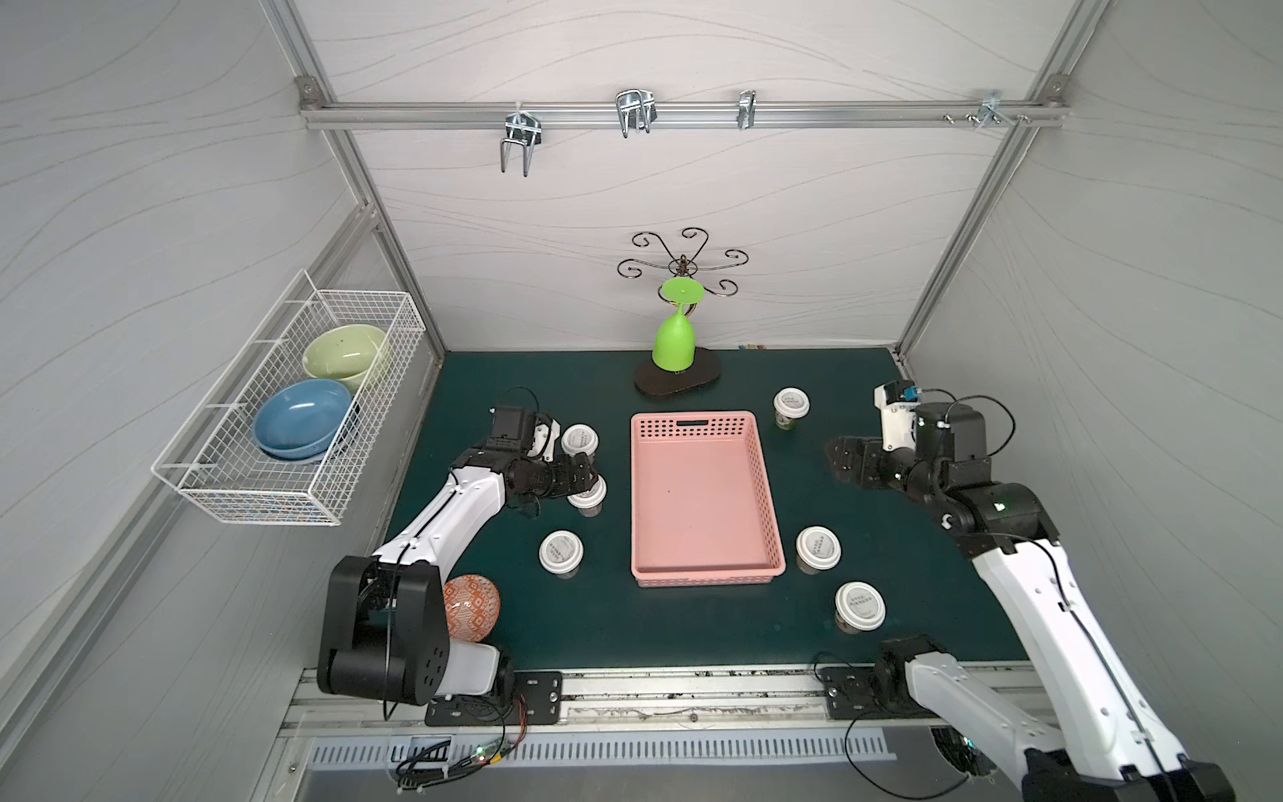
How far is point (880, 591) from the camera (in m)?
0.78
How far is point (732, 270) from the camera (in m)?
0.94
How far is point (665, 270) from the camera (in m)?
0.94
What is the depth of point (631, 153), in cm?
90.2
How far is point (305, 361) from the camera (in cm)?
69.8
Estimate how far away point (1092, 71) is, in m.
0.77
